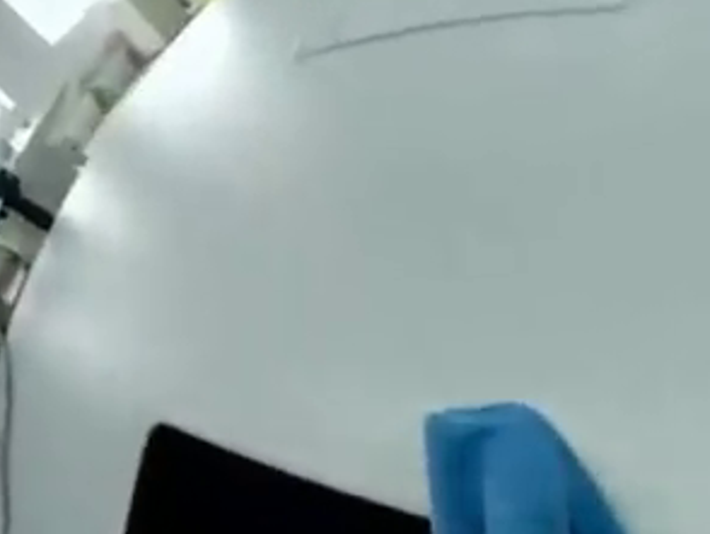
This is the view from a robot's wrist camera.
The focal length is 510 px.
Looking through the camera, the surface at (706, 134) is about 20 cm away.
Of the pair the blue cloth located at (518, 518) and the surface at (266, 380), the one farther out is the surface at (266, 380).
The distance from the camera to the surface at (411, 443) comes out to 20 cm.
